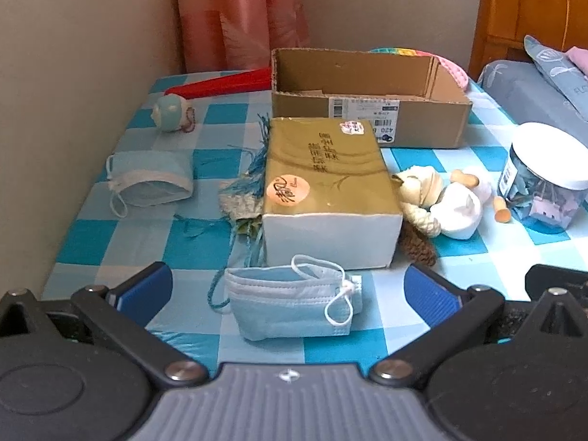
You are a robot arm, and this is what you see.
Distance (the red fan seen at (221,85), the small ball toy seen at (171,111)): 129 mm
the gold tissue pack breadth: 94 mm
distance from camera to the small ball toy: 402 mm
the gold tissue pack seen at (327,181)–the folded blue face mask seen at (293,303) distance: 91 mm
